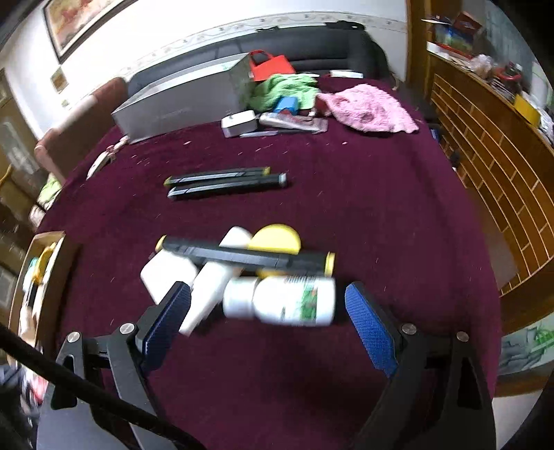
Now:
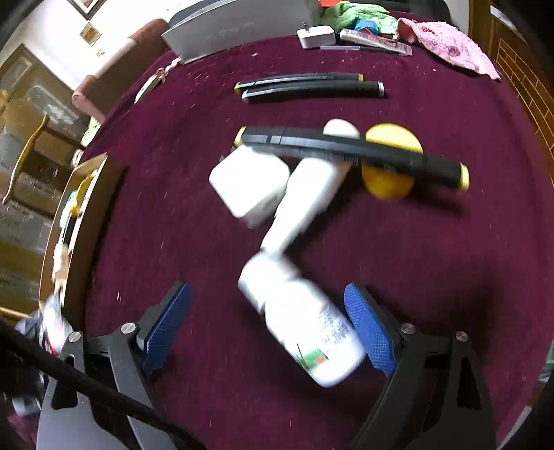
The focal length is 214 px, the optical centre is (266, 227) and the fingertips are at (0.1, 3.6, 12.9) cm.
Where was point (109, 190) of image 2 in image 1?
[67, 264]
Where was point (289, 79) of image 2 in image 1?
[208, 177]
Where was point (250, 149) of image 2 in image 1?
[169, 252]
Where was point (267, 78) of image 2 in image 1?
[192, 173]
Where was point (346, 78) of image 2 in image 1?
[253, 174]
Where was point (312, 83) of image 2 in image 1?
[224, 182]
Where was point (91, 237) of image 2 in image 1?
[54, 304]
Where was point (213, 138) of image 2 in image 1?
[147, 233]
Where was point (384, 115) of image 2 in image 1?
[284, 205]
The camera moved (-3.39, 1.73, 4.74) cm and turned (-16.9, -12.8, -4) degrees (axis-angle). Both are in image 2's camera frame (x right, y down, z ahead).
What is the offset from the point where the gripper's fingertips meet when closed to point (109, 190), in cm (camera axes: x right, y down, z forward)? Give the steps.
Same point in image 1: (67, 264)
Lens distortion: too large to triangulate
Depth ~ 24.3 cm
Right of the camera ~ -22.6 cm
Down from the camera ~ -5.3 cm
From the fingertips = (right, down, depth) - fingertips = (-22.6, -5.3, 24.3) - (0.1, 3.6, 12.9) = (-22.7, -8.9, 11.4) cm
Between the fingers? no
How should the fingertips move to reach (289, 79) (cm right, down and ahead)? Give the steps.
Same point in image 1: (208, 177)
Lens distortion: too large to triangulate
Depth ~ 18.1 cm
Right of the camera ~ 2.4 cm
Down from the camera ~ -15.2 cm
From the fingertips = (right, down, depth) - fingertips = (2.4, -15.2, 18.1) - (0.1, 3.6, 12.9) = (2.3, -18.8, 5.2) cm
Between the fingers? no
